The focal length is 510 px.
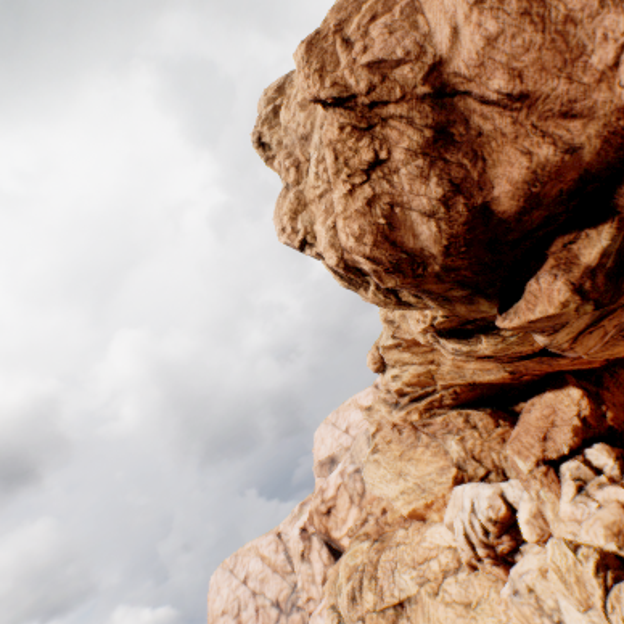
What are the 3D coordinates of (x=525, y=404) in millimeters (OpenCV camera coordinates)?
(23213, 9763, 60867)

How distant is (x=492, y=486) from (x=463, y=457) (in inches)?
233

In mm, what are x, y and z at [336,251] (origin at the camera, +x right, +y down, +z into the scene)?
(1035, -2648, 21905)

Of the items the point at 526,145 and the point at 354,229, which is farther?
the point at 354,229

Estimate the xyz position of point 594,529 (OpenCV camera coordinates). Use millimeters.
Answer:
(21340, 16314, 43802)

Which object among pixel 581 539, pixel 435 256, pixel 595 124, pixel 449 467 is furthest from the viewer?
pixel 449 467

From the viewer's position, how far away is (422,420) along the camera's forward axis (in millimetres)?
65134

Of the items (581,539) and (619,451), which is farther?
(619,451)

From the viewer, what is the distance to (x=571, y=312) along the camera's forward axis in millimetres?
18867

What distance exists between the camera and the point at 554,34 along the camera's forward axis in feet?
49.0

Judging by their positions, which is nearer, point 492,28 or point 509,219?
point 492,28

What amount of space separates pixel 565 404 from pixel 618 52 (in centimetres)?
4418

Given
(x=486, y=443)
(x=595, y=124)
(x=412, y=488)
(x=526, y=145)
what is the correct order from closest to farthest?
1. (x=595, y=124)
2. (x=526, y=145)
3. (x=486, y=443)
4. (x=412, y=488)

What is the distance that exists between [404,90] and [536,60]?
426cm

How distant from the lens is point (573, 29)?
14.7 metres

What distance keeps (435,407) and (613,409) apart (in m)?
17.7

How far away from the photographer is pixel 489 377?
182 ft

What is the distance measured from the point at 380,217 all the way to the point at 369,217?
447 millimetres

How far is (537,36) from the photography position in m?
15.1

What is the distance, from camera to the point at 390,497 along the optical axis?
7534 centimetres

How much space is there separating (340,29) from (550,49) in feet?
26.2

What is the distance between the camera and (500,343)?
42555 millimetres

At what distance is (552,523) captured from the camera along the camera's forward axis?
157ft
